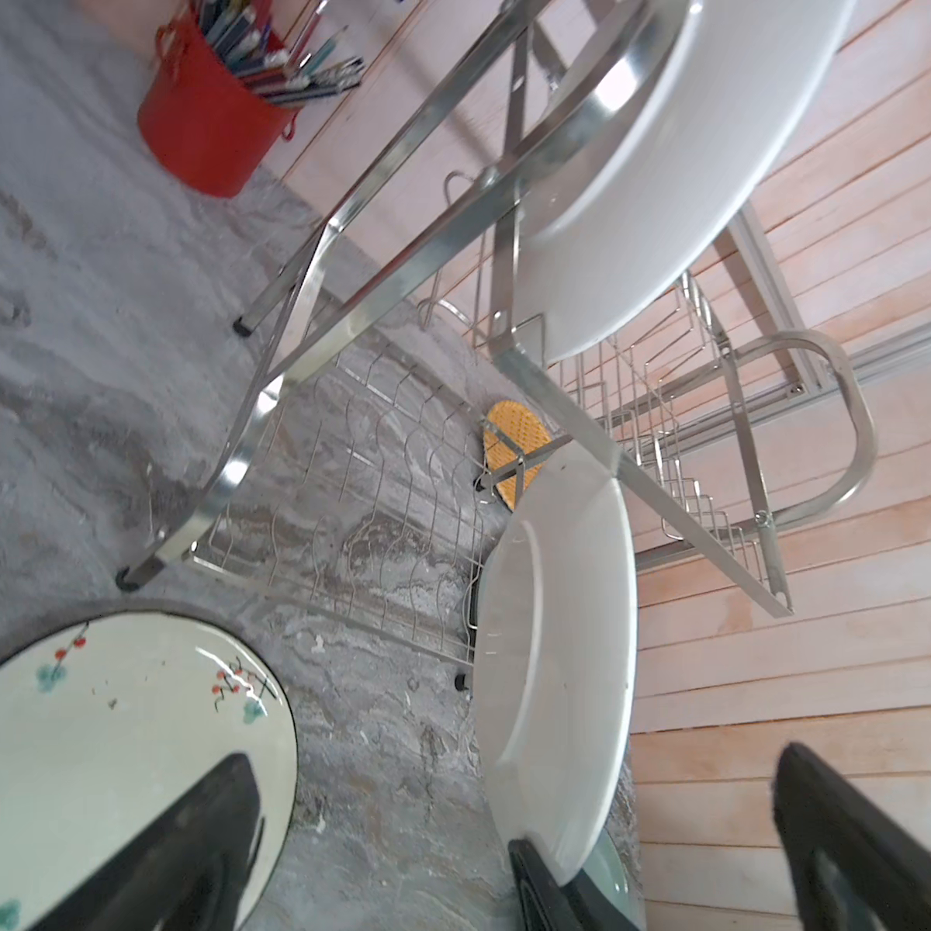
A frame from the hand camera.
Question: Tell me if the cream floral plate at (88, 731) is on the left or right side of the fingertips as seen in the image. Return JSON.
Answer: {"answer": "left"}

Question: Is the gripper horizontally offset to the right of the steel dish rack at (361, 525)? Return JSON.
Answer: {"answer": true}

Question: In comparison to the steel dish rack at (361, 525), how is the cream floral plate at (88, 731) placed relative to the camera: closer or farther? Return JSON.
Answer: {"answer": "closer"}

